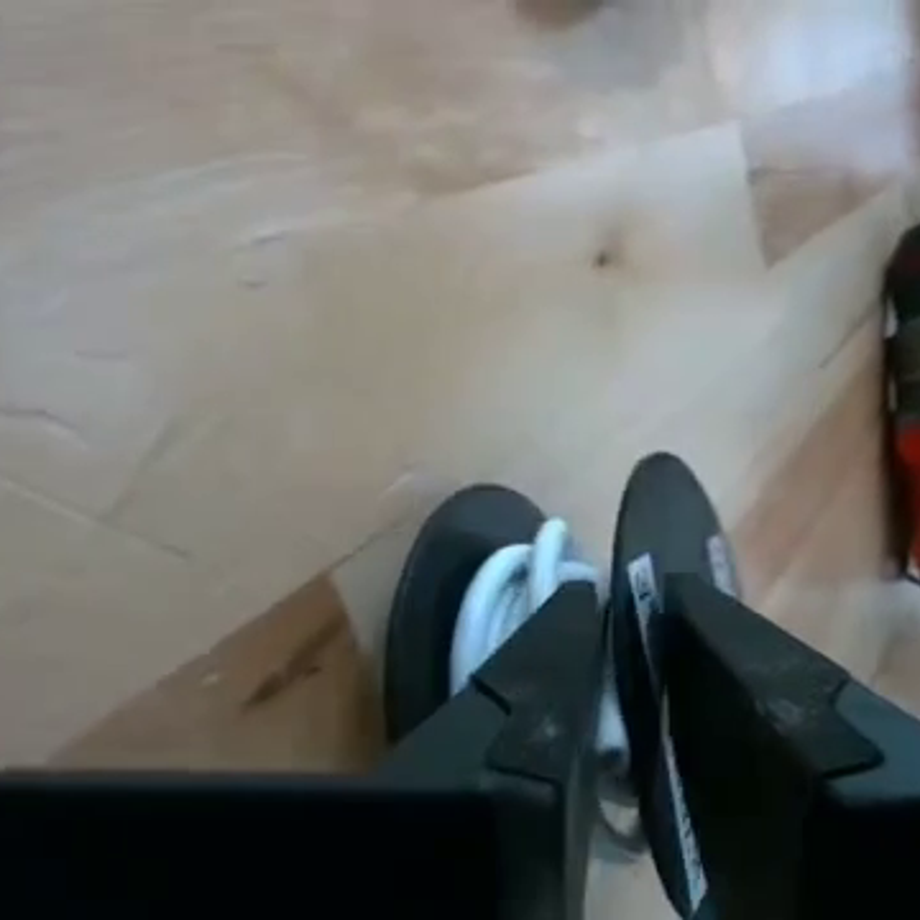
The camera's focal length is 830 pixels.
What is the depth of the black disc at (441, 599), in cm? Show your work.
True size ≈ 4.3 cm
Opposite edges: (384, 706), (503, 485)
Apparent size = √((503 − 384)² + (706 − 485)²) = 251 px
Depth = focal length × true size / apparent size = 830 × 4.3 / 251 = 14.2 cm
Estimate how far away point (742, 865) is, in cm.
6.8
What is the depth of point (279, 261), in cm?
11.4
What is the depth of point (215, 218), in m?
0.106
